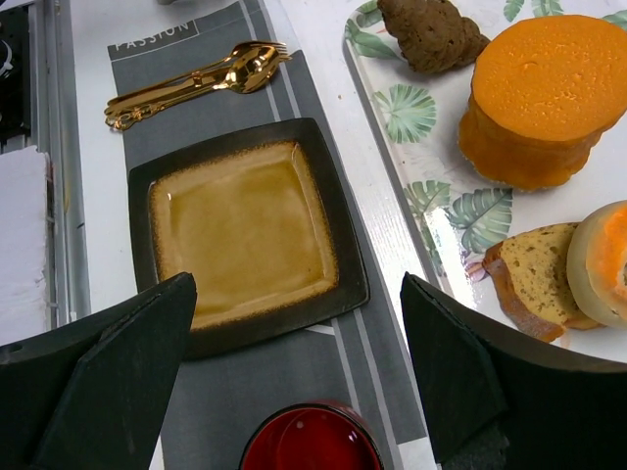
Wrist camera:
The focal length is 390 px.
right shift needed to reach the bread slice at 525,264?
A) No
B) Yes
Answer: B)
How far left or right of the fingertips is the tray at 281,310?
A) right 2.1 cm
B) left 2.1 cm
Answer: B)
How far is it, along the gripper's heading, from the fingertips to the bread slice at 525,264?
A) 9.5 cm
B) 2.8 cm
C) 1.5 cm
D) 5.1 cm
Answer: A)
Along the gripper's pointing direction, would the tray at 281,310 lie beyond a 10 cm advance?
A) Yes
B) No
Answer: B)
